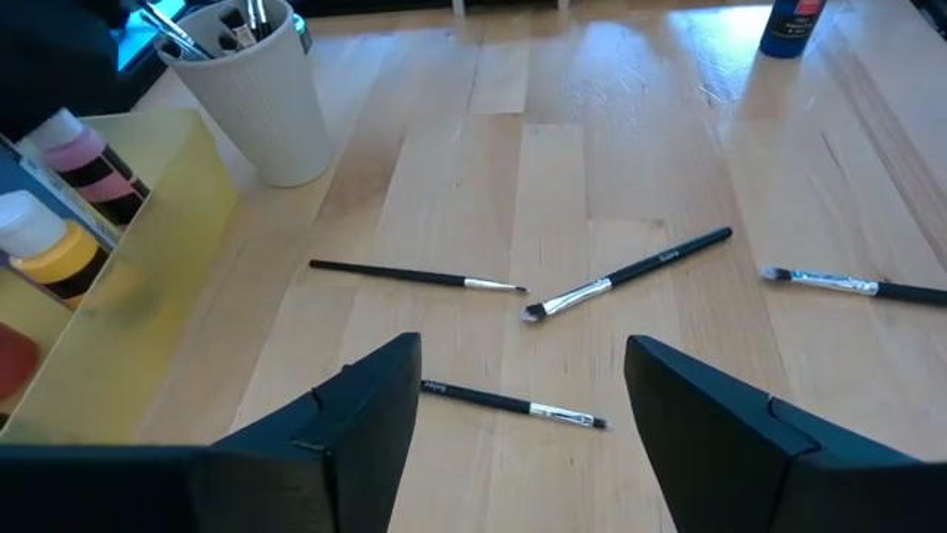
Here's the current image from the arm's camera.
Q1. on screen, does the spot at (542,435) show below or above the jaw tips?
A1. below

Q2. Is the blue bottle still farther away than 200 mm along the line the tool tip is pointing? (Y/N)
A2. Y

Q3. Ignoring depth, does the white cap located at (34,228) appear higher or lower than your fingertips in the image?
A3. higher

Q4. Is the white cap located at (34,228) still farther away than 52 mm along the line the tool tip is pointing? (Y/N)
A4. Y

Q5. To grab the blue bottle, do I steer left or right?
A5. right

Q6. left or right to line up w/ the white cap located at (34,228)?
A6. left

